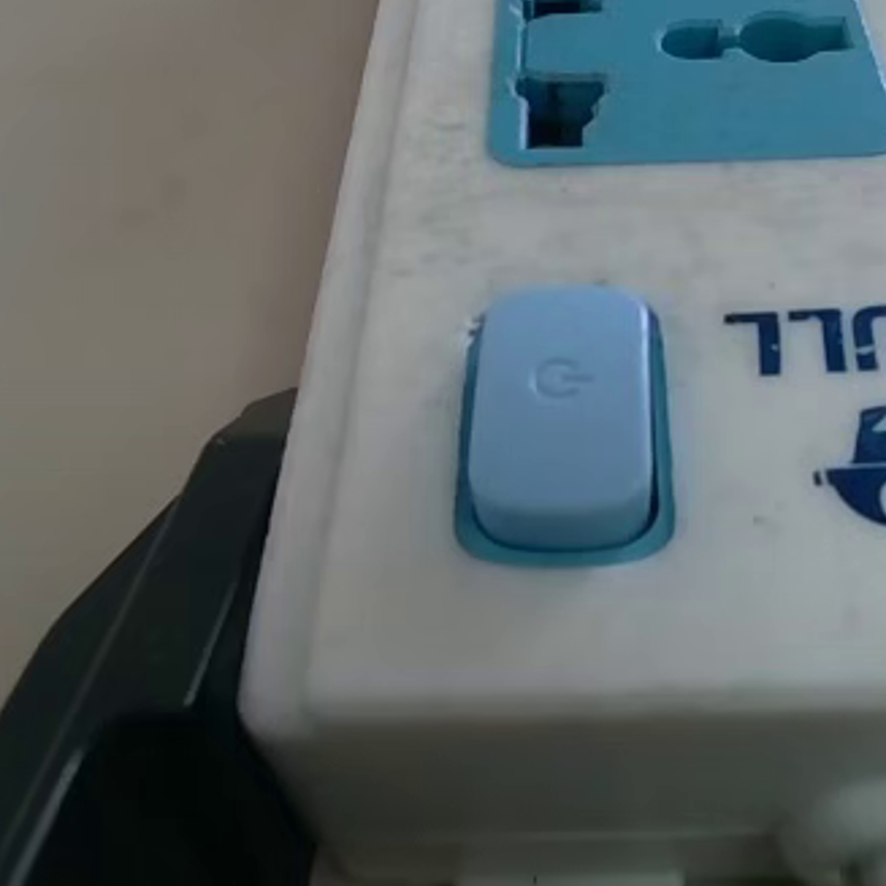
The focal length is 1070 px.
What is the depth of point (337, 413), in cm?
6.9
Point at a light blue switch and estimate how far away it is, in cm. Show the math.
Position in the image: (559, 451)
Edges: (470, 418), (654, 418)
Apparent size = 654 - 470 = 184 px
Physical size: about 1.1 cm
Distance from the camera = focal length * physical size / apparent size = 1070 * 1.1 / 184 = 6.4 cm
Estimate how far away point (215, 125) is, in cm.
14.2
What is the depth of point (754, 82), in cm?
8.8
